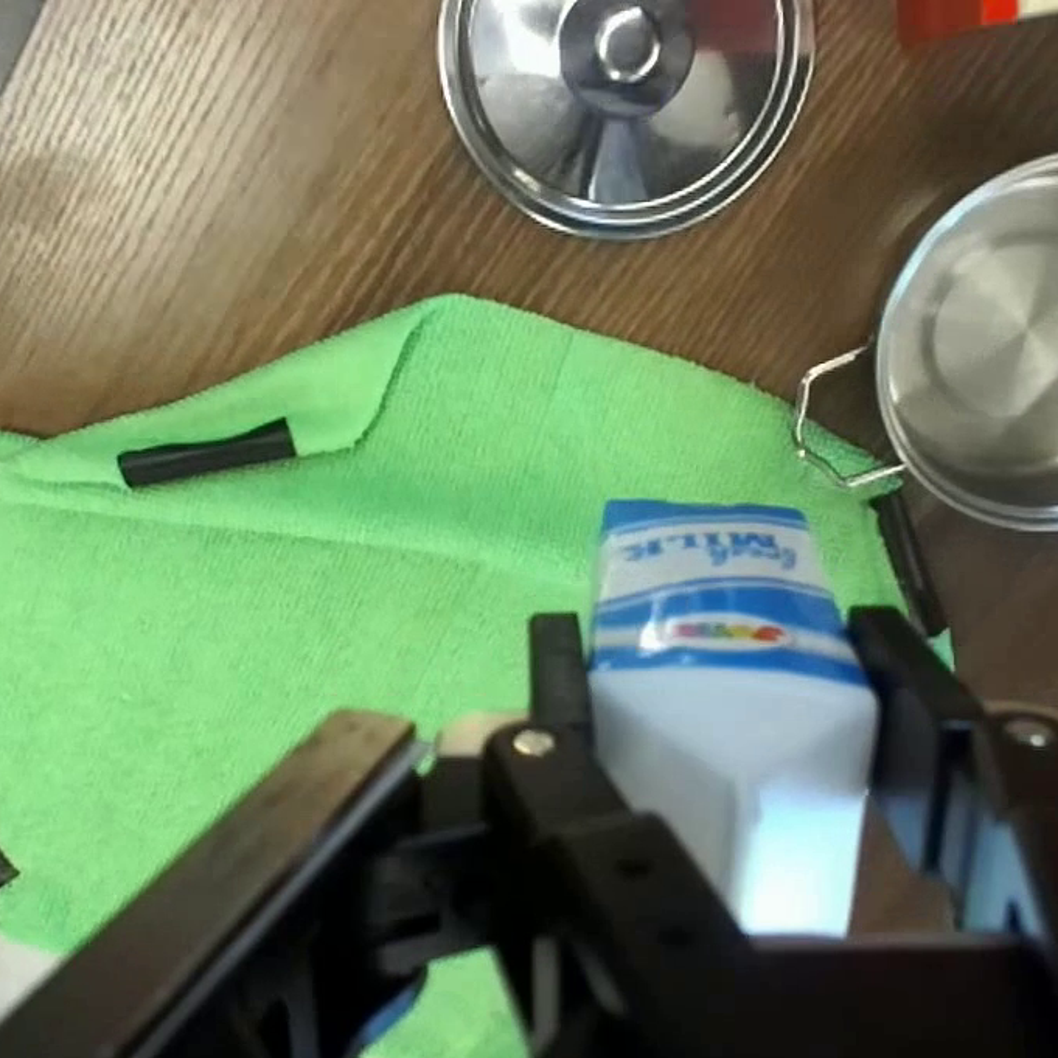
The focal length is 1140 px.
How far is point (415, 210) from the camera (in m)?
0.313
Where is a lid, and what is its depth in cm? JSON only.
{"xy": [622, 98], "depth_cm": 29.9}
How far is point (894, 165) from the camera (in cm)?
30.6
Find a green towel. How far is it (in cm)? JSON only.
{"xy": [167, 619], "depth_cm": 35.7}
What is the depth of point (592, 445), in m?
0.333
